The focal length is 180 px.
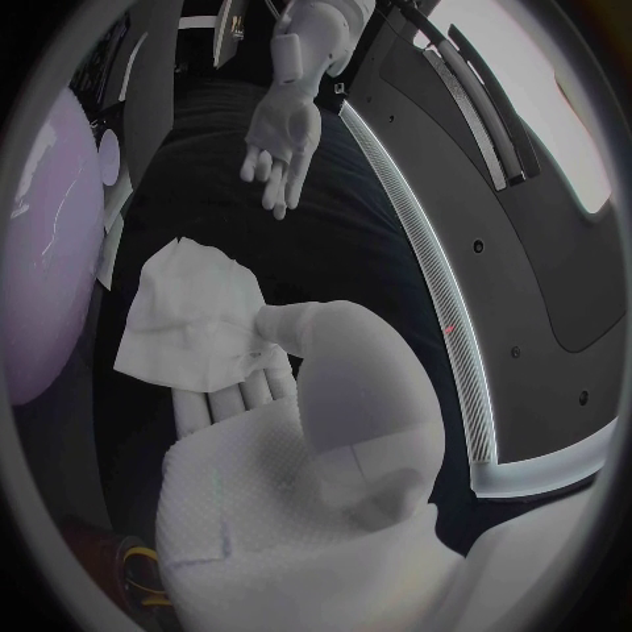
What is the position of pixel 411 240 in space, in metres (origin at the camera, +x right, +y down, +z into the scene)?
(0.760, -0.457, 1.176)

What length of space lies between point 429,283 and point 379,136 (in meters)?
1.532

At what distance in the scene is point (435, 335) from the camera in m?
0.943

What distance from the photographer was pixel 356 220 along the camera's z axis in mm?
1011

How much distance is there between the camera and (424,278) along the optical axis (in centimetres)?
109.7

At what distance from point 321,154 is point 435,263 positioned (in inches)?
42.85

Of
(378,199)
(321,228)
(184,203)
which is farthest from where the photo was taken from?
(378,199)

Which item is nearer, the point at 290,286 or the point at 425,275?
the point at 290,286

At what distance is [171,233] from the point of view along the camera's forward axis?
55.2 cm

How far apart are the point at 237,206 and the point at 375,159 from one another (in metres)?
1.521

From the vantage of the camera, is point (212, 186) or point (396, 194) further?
point (396, 194)

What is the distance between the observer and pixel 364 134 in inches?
63.27

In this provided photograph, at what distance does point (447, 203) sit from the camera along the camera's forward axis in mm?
1070

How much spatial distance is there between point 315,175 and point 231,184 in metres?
0.563

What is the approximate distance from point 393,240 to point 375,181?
630 mm

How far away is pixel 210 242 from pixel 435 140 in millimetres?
1893

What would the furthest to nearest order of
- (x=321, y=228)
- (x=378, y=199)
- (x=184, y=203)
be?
(x=378, y=199) > (x=321, y=228) > (x=184, y=203)

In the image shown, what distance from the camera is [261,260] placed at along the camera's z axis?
68.7cm

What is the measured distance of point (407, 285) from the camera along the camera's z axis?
0.986m

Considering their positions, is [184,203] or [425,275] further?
[425,275]

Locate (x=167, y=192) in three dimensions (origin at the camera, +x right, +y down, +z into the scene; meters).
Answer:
(-0.666, -0.456, 0.585)

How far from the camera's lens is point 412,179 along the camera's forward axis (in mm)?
1287

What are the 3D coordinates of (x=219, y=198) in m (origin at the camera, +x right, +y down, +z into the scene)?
(-0.429, -0.439, 0.693)
